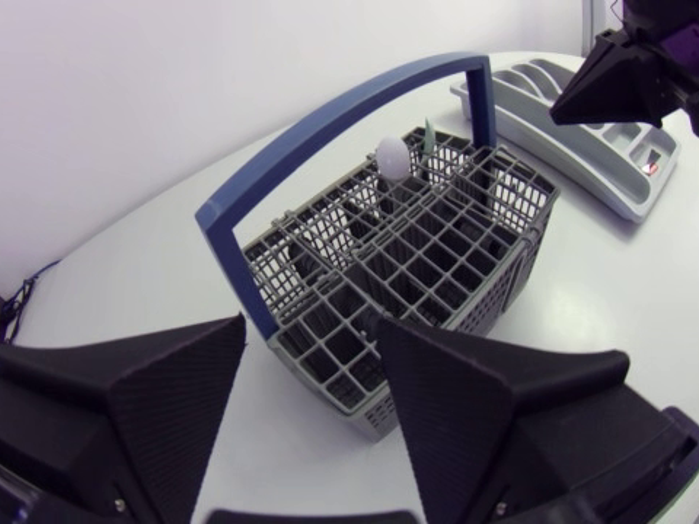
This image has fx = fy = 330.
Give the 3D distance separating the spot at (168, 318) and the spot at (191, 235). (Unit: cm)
14.5 cm
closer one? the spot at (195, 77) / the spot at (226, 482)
the spot at (226, 482)
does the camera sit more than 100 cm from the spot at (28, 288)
no
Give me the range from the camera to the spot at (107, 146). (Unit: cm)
45.3 cm
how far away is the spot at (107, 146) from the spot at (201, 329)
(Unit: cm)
58.6 cm
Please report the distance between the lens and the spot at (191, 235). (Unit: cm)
45.4 cm
